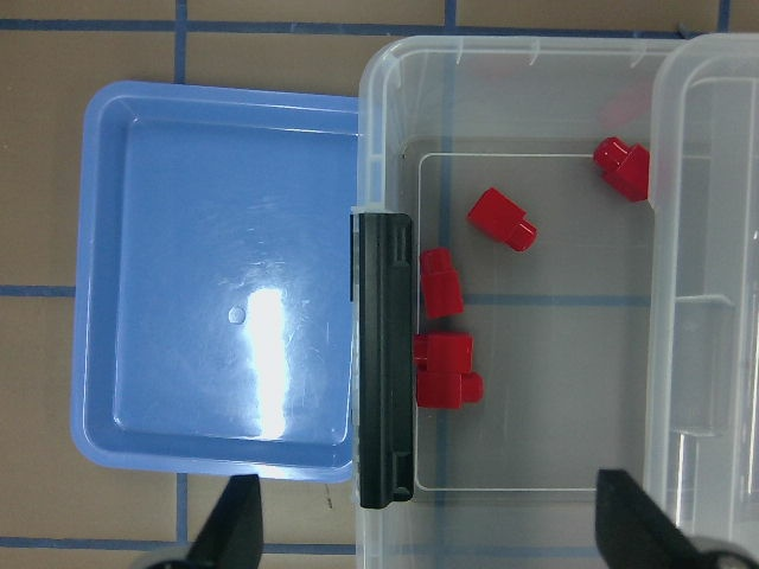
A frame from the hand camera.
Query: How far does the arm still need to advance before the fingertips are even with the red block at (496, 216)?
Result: Roughly 12.4 inches.
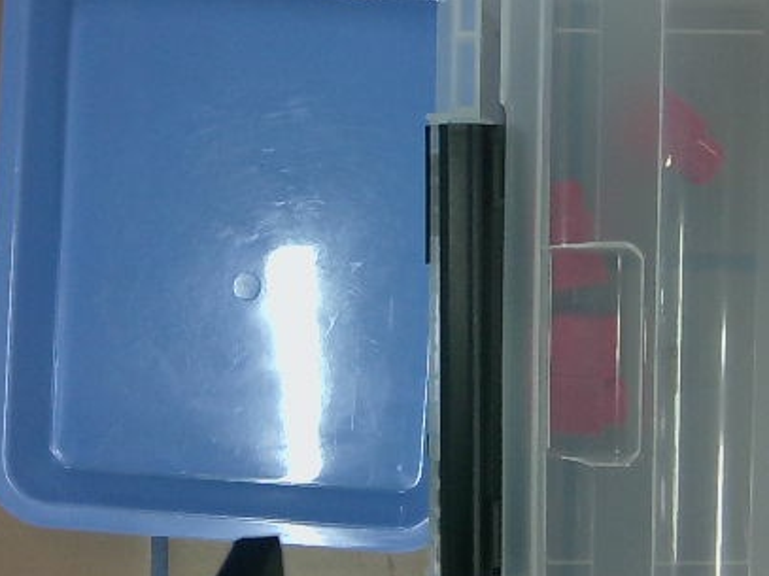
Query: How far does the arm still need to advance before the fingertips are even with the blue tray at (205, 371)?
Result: Roughly 13.3 inches.
